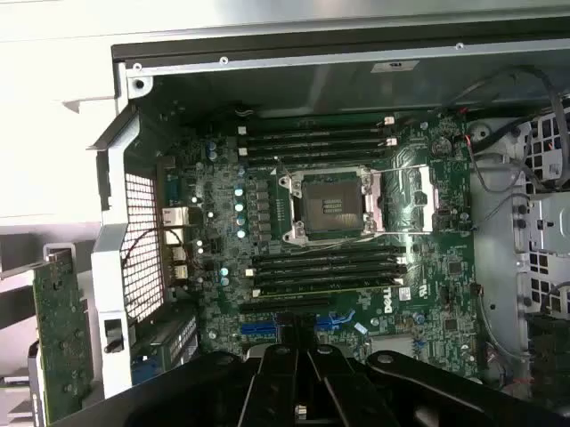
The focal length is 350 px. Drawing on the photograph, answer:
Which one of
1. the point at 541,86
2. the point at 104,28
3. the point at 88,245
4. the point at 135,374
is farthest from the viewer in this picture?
the point at 88,245

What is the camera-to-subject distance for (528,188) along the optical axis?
360 mm

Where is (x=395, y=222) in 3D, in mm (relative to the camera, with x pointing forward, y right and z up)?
(348, 111, -5)

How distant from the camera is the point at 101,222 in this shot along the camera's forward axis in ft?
0.706

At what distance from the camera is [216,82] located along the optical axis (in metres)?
0.251

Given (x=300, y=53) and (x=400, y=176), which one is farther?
(x=400, y=176)

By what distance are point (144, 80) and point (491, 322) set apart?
39.9 cm

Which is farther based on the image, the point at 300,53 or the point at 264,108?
the point at 264,108

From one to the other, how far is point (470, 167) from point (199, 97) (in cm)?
27.2

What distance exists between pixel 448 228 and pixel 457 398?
0.303 m

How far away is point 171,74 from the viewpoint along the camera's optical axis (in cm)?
20.2

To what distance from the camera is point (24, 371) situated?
13.89 inches

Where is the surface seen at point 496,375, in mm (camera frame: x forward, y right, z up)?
(360, 221, -164)

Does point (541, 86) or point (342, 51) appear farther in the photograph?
point (541, 86)

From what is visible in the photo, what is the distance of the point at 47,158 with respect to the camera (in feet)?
1.198

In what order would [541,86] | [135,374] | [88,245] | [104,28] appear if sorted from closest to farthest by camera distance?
[104,28]
[135,374]
[541,86]
[88,245]

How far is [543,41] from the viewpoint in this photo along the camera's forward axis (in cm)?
20.7

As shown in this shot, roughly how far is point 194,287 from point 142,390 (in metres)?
0.271

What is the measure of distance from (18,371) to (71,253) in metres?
0.146

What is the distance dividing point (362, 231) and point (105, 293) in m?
0.238

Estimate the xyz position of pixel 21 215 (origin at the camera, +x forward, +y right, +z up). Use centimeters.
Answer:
(36.7, -27.8, 0.2)

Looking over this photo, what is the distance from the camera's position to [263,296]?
0.342m

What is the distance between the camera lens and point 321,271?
0.352 metres
